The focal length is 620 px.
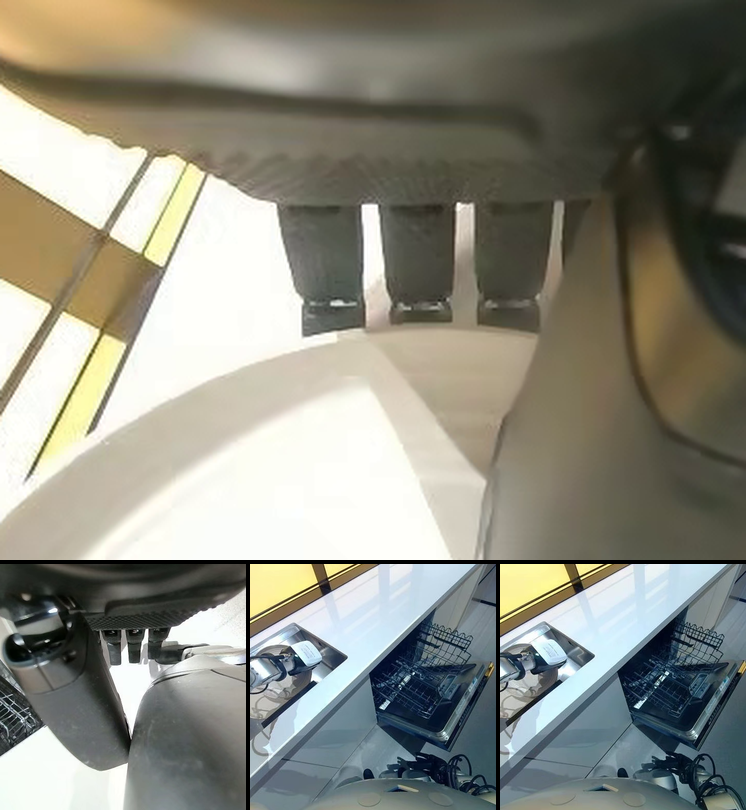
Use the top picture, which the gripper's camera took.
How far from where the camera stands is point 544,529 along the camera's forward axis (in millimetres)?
70

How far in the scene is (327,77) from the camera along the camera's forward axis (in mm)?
57

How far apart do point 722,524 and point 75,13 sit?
67 millimetres

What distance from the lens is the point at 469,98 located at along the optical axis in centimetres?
5.5

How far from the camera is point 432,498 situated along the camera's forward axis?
10.7cm

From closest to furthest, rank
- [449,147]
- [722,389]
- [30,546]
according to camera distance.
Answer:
1. [722,389]
2. [449,147]
3. [30,546]

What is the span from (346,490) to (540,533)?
4.6 cm

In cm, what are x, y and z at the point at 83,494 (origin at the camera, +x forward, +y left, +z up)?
(10.0, 4.4, -3.3)

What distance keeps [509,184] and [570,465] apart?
32 mm

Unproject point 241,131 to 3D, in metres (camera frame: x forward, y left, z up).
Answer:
(0.067, 0.013, 0.014)

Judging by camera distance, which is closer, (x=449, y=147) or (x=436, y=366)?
(x=449, y=147)

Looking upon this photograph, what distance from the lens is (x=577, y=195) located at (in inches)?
2.67

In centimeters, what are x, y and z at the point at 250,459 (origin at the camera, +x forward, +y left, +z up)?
(10.9, 2.1, -3.1)

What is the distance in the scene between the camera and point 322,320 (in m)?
0.129

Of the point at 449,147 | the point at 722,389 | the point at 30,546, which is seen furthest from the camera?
the point at 30,546

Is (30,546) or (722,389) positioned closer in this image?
(722,389)

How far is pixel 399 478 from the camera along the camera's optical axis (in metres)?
0.108

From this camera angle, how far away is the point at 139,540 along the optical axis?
101 mm

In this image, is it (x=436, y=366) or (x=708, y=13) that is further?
(x=436, y=366)

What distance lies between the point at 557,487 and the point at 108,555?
73 mm

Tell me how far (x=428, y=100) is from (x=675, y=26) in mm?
20

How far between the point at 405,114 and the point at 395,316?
0.069 m

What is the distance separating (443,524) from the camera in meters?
0.105
